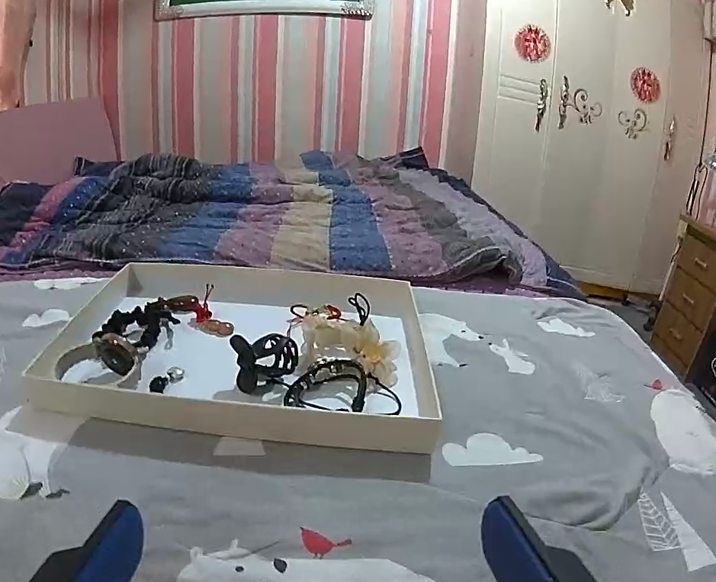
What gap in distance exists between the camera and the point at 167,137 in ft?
9.246

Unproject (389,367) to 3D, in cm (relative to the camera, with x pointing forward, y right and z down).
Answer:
(41.7, 2.8, 6.8)

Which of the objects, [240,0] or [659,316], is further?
[240,0]

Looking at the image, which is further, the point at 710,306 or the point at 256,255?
the point at 710,306

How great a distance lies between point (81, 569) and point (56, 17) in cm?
305.1

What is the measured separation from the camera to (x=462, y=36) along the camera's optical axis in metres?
2.530

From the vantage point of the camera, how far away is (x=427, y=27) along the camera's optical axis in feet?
8.690

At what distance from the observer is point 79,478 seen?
0.845ft

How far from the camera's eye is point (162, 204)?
172.4 cm

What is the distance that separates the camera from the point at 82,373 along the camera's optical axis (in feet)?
1.191

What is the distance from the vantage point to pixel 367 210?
68.34 inches

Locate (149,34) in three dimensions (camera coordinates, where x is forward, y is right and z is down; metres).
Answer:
(2.509, -1.267, -1.725)

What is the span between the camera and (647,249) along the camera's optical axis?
8.670 ft

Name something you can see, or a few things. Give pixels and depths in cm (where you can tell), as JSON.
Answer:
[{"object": "black scrunchie", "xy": [133, 325], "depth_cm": 44.5}, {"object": "cream tray", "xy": [232, 420], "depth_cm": 31.1}, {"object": "bangle", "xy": [95, 363]}, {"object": "grey bear-print cloth", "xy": [537, 403], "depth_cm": 39.5}, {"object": "striped quilt", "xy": [271, 220], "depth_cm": 154.1}]

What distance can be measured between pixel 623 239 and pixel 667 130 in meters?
0.788

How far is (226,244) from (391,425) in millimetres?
1082

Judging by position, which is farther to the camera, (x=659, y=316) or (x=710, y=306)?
(x=659, y=316)

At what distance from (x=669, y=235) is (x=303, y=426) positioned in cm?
313.5
